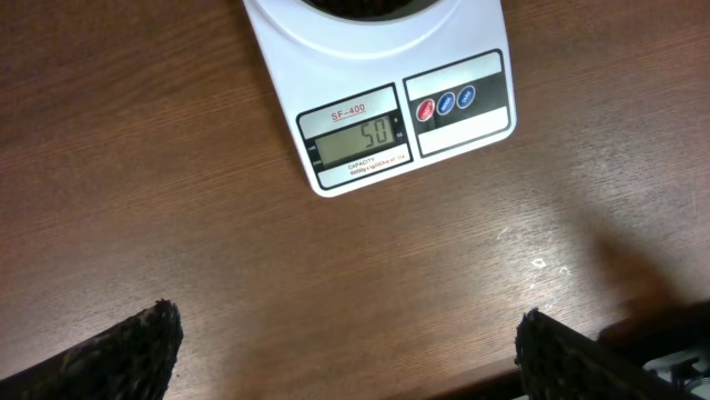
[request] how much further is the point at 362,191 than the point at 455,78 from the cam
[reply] Roughly 3.6 centimetres farther from the camera.
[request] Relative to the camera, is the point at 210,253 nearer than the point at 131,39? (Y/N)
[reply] N.
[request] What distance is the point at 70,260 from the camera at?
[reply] Maybe 26.6 centimetres.
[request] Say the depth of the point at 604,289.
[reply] Around 31.6 centimetres.
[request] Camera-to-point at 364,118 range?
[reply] The point at 364,118 sits about 23.9 centimetres away.
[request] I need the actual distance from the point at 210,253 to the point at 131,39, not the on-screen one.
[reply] My estimate is 15.6 centimetres.
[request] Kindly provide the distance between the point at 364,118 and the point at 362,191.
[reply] 5.8 centimetres
